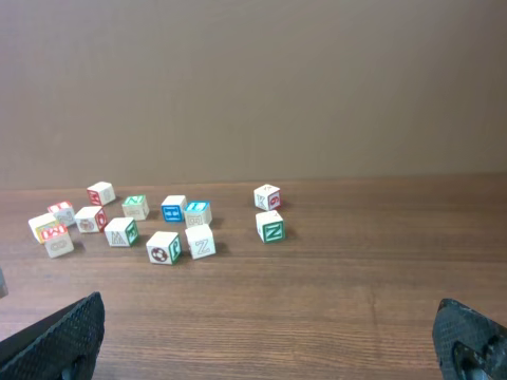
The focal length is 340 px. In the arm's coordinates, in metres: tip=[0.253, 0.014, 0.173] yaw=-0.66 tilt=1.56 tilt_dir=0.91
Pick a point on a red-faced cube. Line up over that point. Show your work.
Red-faced cube: at (266, 194)
Going straight down, the gripper lands: below the image
Gap right in the image ≈ -0.016 m
Gap up in the image ≈ 0.398 m
Image right, in the arm's axes = (cos(yaw), sin(yaw)) = (cos(-0.66), sin(-0.66)) = (0.790, -0.613)
Image up, in the arm's axes = (-sin(yaw), cos(yaw)) = (0.613, 0.790)
Move = gap right · image right + gap up · image up = -0.016 · (0.790, -0.613) + 0.398 · (0.613, 0.790) = (0.231, 0.324) m
Target = tip + move = (0.253, 0.014) + (0.231, 0.324) = (0.484, 0.338) m
Length of the move = √(0.231² + 0.324²) = 0.398 m
Already lined up (within 0.02 m)? 0.398 ≥ 0.02, so no
